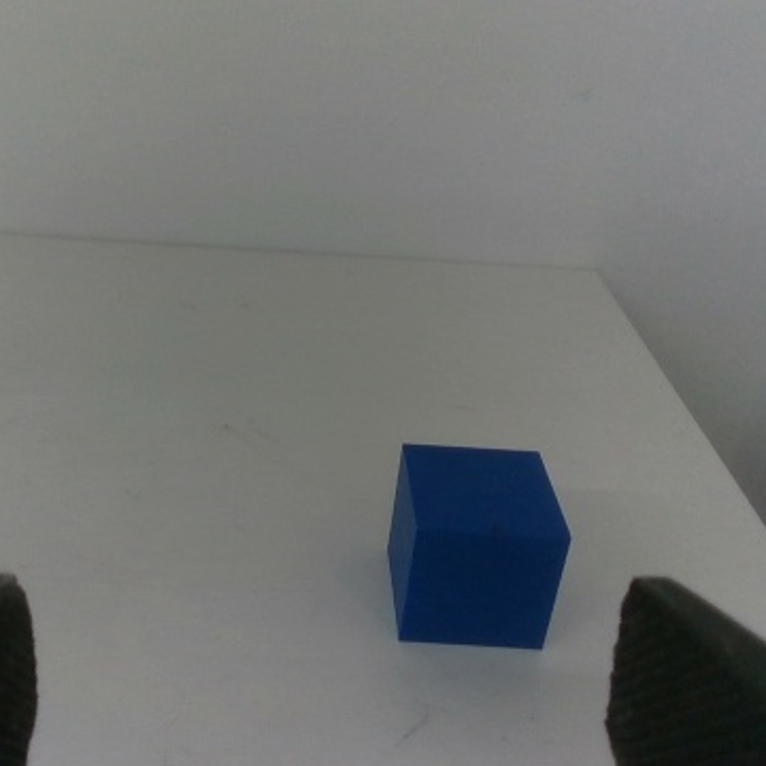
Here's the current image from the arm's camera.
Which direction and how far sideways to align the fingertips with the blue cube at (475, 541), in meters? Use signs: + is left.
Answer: -0.057
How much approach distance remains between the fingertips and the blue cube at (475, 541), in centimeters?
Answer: 17.7
